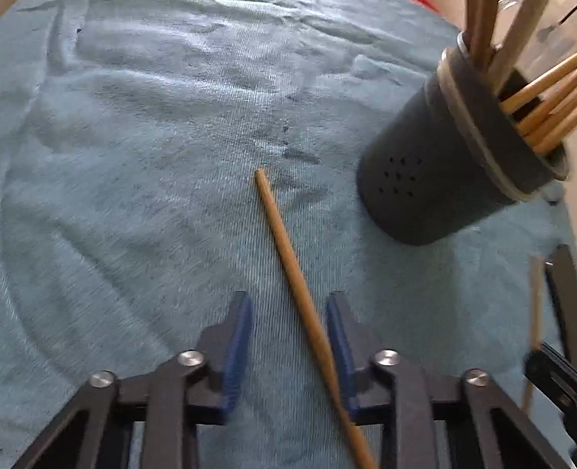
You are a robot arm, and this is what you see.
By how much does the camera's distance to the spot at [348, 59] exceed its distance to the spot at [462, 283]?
Around 1.5 in, I think.
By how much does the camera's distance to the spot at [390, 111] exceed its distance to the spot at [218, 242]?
Around 2.7 in, I think.
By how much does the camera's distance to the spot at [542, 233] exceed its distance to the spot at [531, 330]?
Around 1.9 in, I think.
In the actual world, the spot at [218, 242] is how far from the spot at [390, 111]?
Roughly 6.3 in.
